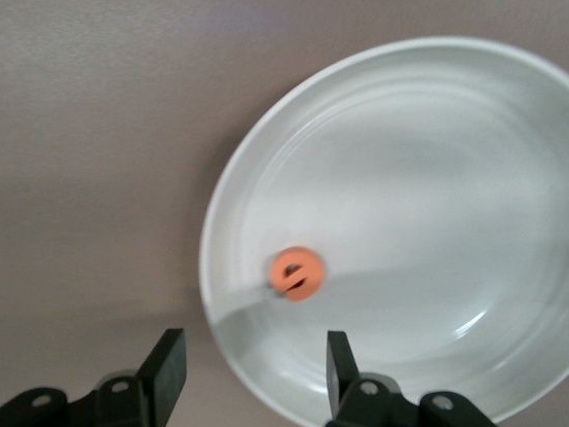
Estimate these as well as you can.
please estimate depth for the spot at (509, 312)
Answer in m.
It's about 0.210 meters away.
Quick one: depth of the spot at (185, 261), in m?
0.204 meters from the camera.
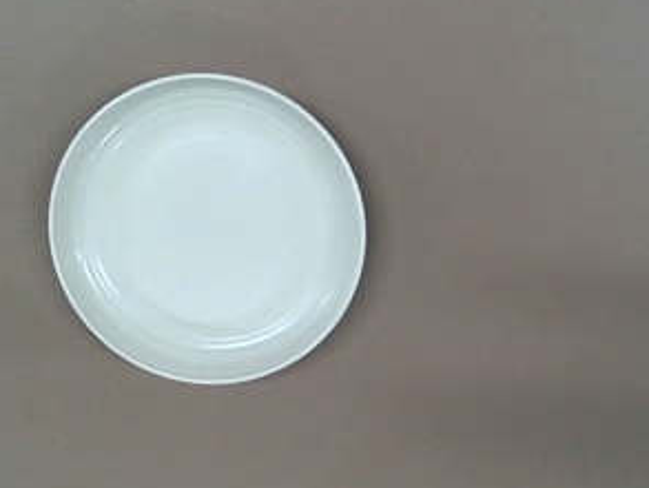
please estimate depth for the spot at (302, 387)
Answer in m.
It's about 0.586 meters away.
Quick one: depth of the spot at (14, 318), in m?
0.581 meters from the camera.
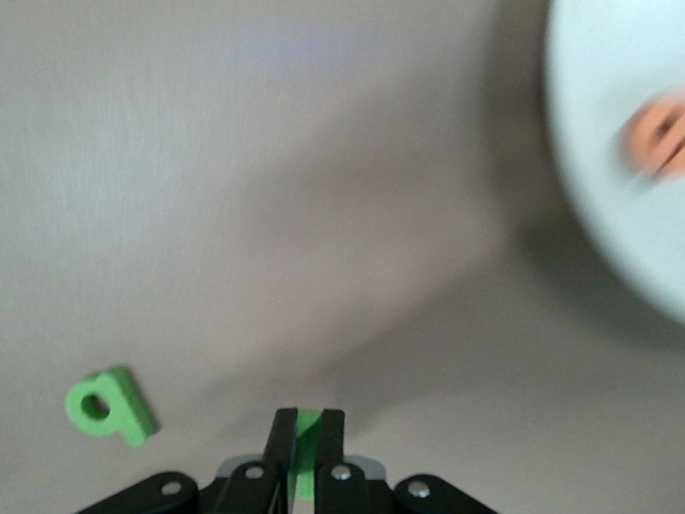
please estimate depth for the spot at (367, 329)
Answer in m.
It's about 0.181 meters away.
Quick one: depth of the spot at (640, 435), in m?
0.193 meters from the camera.
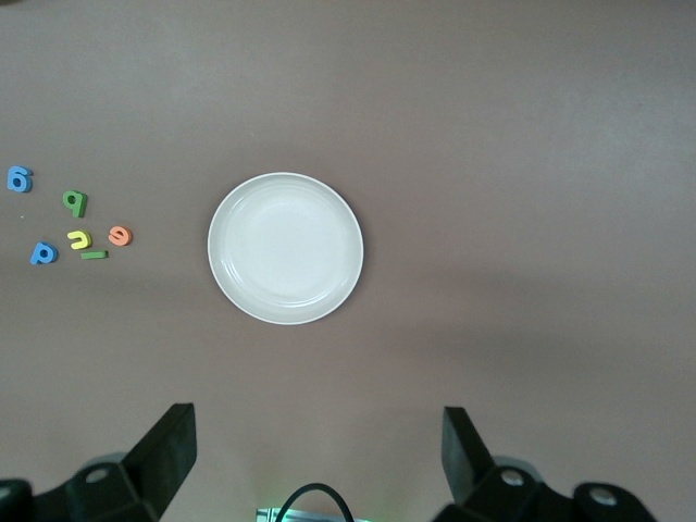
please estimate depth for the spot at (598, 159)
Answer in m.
It's about 0.531 meters away.
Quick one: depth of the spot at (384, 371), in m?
0.604 meters from the camera.
